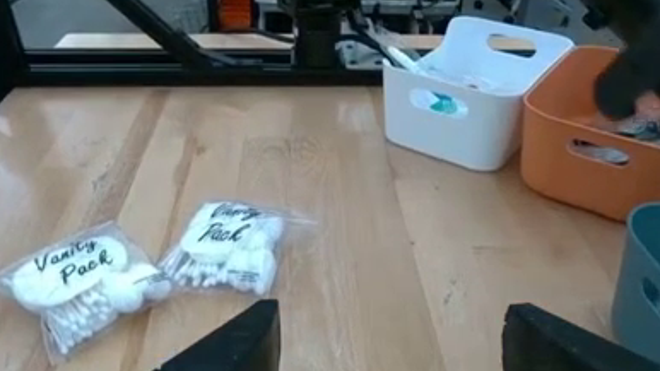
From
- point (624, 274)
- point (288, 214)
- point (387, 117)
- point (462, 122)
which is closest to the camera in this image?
point (624, 274)

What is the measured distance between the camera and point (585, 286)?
39.2cm

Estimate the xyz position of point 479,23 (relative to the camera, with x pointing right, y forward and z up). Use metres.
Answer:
(0.171, 0.644, 0.185)

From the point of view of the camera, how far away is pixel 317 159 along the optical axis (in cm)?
53.1

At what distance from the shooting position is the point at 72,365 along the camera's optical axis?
32.4 centimetres

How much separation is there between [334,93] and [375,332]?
14.58 inches

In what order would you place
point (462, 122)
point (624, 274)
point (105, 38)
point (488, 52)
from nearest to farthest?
1. point (624, 274)
2. point (462, 122)
3. point (488, 52)
4. point (105, 38)

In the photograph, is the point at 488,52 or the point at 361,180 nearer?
the point at 361,180

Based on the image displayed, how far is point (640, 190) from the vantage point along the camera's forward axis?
42.9 cm

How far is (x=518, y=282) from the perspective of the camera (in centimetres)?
39.4

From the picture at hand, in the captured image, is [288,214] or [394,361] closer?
[394,361]

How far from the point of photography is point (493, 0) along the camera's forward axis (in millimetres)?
3492

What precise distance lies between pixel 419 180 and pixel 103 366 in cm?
30.5

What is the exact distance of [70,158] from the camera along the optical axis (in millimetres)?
522

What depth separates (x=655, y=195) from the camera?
0.43 metres

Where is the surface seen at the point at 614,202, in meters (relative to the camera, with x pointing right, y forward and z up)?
(0.230, 0.444, -0.014)

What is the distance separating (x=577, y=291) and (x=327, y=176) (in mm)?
231

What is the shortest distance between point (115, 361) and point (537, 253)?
31.0cm

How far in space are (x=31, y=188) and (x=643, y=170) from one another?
501 mm

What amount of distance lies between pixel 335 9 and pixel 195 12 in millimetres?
2259

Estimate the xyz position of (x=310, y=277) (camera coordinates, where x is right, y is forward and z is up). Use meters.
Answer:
(-0.014, 0.394, -0.067)

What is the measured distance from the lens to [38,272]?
352mm

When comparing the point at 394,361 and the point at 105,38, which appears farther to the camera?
the point at 105,38
